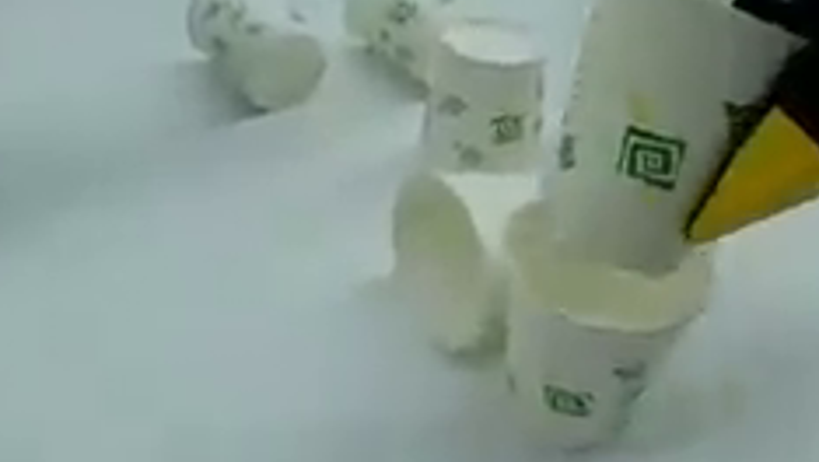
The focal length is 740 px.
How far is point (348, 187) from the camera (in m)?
0.398
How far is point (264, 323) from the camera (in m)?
0.317
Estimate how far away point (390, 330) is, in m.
0.321
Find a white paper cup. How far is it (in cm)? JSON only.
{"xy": [673, 64], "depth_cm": 18.3}
